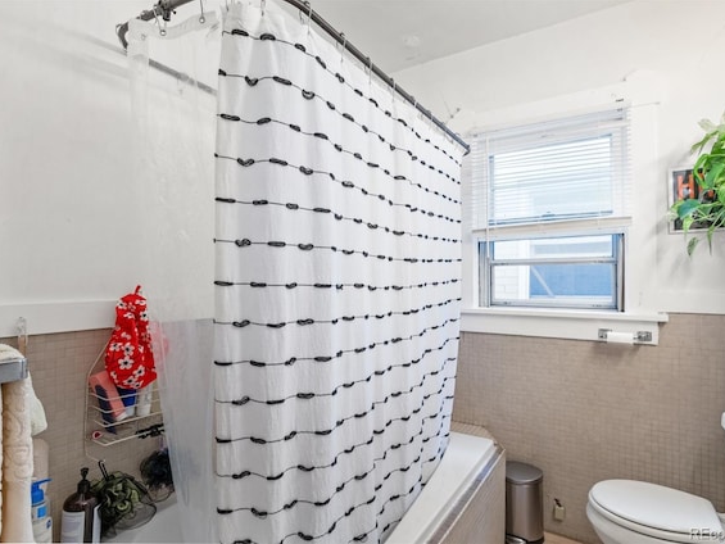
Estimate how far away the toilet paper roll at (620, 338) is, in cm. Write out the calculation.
Edges: (606, 336), (635, 339)
True size ≈ 13.4 cm
Apparent size = √((635 - 606)² + (339 - 336)²) = 29 px
Focal length ≈ 410 px
Distance from the camera = focal length · true size / apparent size = 410 · 13.4 / 29 = 189.4 cm
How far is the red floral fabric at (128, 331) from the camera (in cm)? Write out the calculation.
Edges: (122, 296), (136, 390)
True size ≈ 30.8 cm
Apparent size = √((136 - 122)² + (390 - 296)²) = 95 px
Distance from the camera = focal length · true size / apparent size = 410 · 30.8 / 95 = 132.9 cm
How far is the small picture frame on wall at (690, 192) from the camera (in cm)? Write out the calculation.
Edges: (692, 168), (692, 229)
True size ≈ 26.6 cm
Apparent size = 229 - 168 = 61 px
Distance from the camera = focal length · true size / apparent size = 410 · 26.6 / 61 = 178.8 cm
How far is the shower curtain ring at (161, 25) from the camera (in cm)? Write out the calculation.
Edges: (162, 11), (162, 36)
True size ≈ 6.6 cm
Apparent size = 36 - 11 = 25 px
Distance from the camera = focal length · true size / apparent size = 410 · 6.6 / 25 = 108.2 cm
